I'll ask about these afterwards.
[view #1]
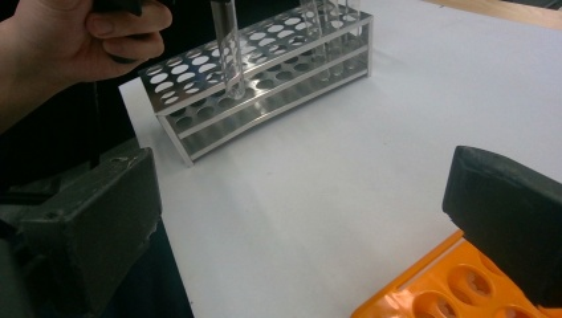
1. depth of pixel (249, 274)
About 20.9 centimetres.
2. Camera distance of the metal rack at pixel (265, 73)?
About 30.7 centimetres.
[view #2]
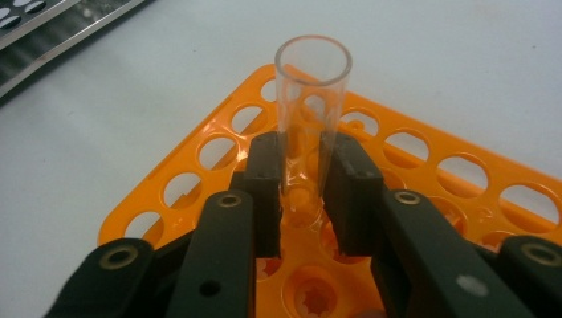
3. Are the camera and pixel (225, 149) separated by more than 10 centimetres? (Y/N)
Y.
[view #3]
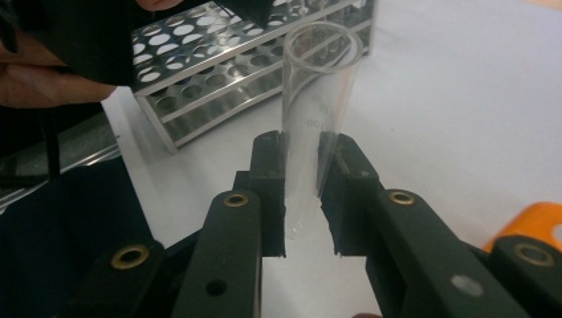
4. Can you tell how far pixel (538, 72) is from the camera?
About 27.5 centimetres.
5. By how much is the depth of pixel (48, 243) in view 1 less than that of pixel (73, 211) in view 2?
13.2 centimetres.
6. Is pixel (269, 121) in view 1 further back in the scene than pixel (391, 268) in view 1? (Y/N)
Y.
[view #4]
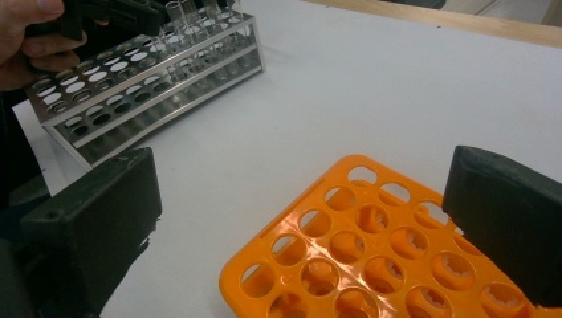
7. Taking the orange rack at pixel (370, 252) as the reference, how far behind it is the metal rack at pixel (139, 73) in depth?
About 13.5 centimetres.
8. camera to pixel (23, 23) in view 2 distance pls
About 23.3 centimetres.
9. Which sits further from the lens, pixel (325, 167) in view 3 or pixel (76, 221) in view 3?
Pixel (76, 221) in view 3.
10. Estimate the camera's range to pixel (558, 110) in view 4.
About 25.8 centimetres.
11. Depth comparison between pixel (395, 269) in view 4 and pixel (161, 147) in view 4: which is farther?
Pixel (161, 147) in view 4.
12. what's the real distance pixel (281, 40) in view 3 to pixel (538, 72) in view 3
About 24.9 centimetres.
